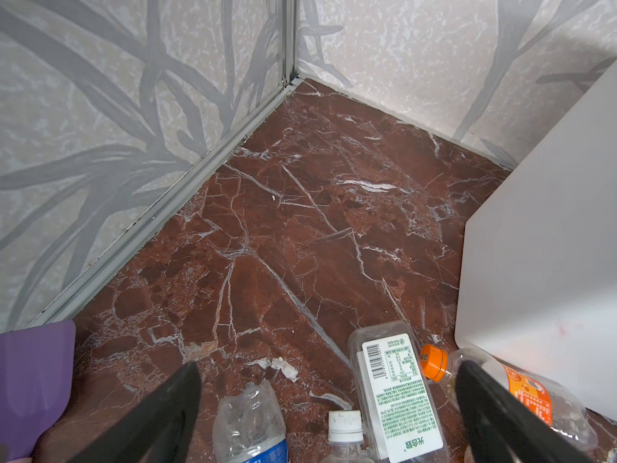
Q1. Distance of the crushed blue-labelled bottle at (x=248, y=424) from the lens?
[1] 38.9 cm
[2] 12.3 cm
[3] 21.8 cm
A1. 3

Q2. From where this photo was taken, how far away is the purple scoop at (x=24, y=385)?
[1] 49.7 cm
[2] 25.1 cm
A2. 2

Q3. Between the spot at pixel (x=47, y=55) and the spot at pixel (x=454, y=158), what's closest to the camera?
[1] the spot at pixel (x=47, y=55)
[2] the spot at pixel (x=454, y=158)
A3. 1

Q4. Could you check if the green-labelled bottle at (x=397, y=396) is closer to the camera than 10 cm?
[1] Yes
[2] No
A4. 2

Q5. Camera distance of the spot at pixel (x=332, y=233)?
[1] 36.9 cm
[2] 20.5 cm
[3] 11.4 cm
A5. 1

